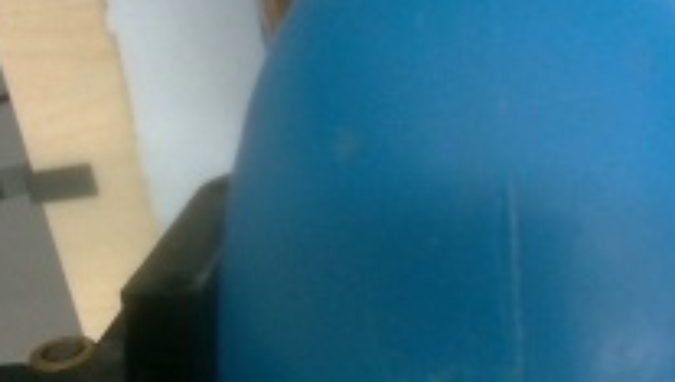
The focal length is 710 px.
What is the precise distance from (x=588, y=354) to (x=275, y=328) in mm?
29

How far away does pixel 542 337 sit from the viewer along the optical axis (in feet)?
0.199

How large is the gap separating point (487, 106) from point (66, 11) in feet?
1.377

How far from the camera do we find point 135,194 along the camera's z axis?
1.534 ft

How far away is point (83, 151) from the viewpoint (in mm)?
464

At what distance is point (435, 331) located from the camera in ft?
0.206

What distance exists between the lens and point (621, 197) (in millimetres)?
65

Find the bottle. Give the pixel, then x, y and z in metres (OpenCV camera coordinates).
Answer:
(503, 210), at (0.015, 0.002, 0.065)

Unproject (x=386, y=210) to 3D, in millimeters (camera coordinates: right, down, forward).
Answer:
(5, 2, 67)

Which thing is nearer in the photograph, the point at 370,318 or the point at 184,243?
the point at 370,318

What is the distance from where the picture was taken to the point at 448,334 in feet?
0.205

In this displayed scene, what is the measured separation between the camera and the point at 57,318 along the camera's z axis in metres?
1.281

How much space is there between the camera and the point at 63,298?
49.90 inches

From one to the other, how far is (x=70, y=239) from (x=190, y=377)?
0.439 meters

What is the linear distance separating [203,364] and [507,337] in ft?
0.112

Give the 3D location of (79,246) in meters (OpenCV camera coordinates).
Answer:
(-0.170, 0.037, 0.487)

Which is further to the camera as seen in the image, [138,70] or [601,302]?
[138,70]

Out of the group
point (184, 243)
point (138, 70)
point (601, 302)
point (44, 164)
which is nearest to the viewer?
point (601, 302)
